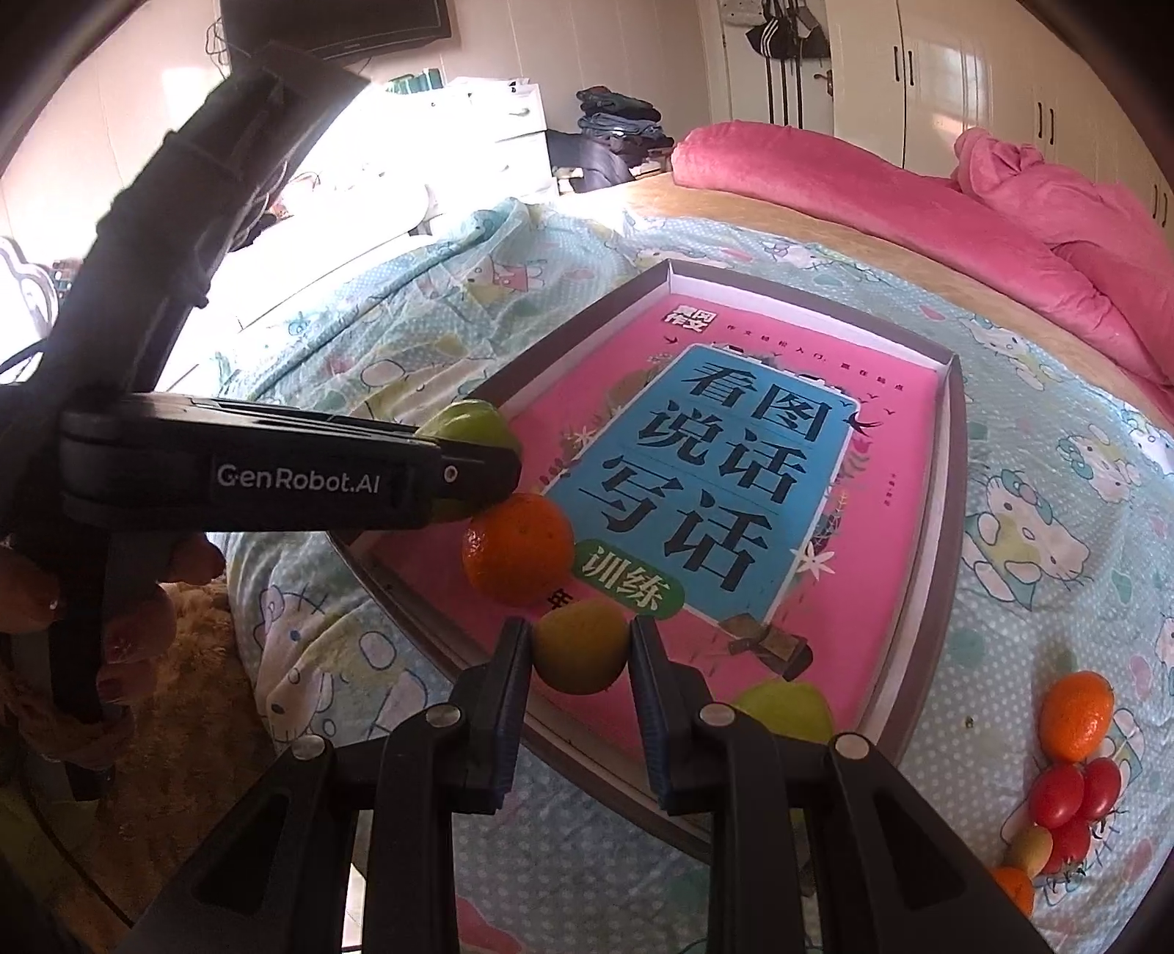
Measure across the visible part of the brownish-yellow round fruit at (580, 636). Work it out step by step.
Physical size ≈ 2.4 cm
Edges: (580, 600), (580, 694)
Apparent size = 694 - 600 = 94 px
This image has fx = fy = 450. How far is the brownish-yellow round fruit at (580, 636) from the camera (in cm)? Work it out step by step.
Depth = focal length · physical size / apparent size = 450 · 2.4 / 94 = 11.5 cm
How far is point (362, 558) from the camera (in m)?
0.192
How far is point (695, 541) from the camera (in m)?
0.179
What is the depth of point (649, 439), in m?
0.219
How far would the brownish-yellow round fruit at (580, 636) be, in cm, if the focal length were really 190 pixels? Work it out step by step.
Depth = focal length · physical size / apparent size = 190 · 2.4 / 94 = 4.9 cm
